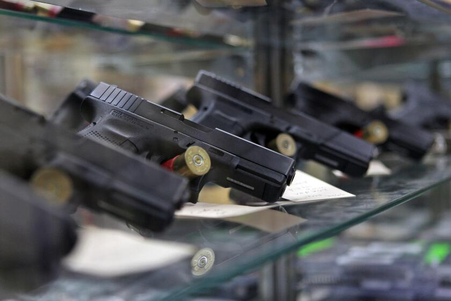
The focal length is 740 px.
Camera-to-white paper tag at [122, 252] range? Roughly is fine. 43 cm
Q: distance between the brass shell casing at [53, 185] and the white paper tag at [122, 252]? Roughly is fine. 6 cm
How much distance separates the camera from the black pistol at [184, 144]? Roughly is fine. 52 cm
Check: the brass shell casing at [53, 185] nearer than 30 cm to camera? Nope
How far back from the lens is the spot at pixel [10, 61]? Roughly is fine. 78 cm
